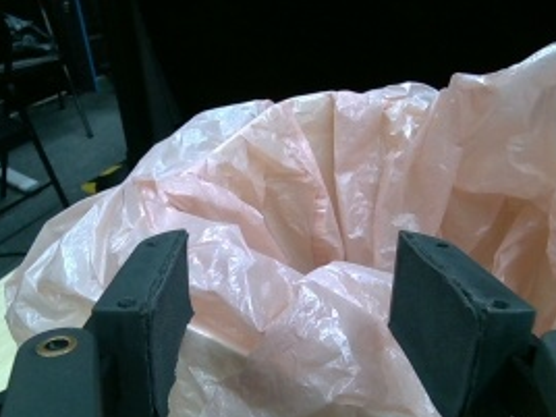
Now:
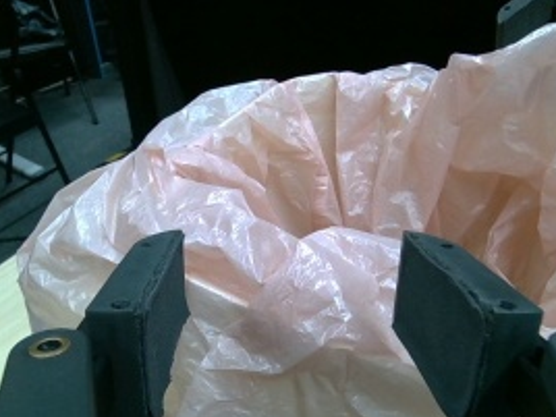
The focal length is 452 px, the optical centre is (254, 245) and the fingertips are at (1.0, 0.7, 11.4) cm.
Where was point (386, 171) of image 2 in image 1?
[387, 192]
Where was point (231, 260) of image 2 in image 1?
[229, 305]
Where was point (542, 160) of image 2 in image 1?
[550, 182]
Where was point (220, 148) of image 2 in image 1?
[216, 174]
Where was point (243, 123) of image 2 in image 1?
[239, 147]
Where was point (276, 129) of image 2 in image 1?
[273, 152]
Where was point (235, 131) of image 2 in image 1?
[231, 156]
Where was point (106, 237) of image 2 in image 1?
[95, 277]
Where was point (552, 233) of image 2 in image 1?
out of view
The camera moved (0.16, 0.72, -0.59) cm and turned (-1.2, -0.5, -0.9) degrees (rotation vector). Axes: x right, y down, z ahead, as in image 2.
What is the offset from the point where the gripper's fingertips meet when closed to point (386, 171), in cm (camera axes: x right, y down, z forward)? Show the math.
Match in image 1: (387, 192)
Lens distortion: small, but the shift is too small to rely on once the turn is undone
Depth ≈ 22.1 cm
Right of the camera = (x − centre x) × depth / focal length = (386 − 254) × 22.1 / 452 = 6.5 cm
Down from the camera = (y − centre y) × depth / focal length = (171 − 245) × 22.1 / 452 = -3.6 cm
From the fingertips = (right, down, depth) − fingertips = (6.5, -3.6, 22.1) − (1.0, 0.7, 11.4) = (5.5, -4.3, 10.7) cm
Is that point where the fingertips would close? no
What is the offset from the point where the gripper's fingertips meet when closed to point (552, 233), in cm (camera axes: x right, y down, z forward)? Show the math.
Match in image 1: out of view, so can't triangulate
Depth ≈ 18.9 cm
Right of the camera = (x − centre x) × depth / focal length = (552 − 254) × 18.9 / 452 = 12.5 cm
Down from the camera = (y − centre y) × depth / focal length = (233 − 245) × 18.9 / 452 = -0.5 cm
From the fingertips = (right, down, depth) − fingertips = (12.5, -0.5, 18.9) − (1.0, 0.7, 11.4) = (11.5, -1.2, 7.5) cm
Is that point where the fingertips would close? no
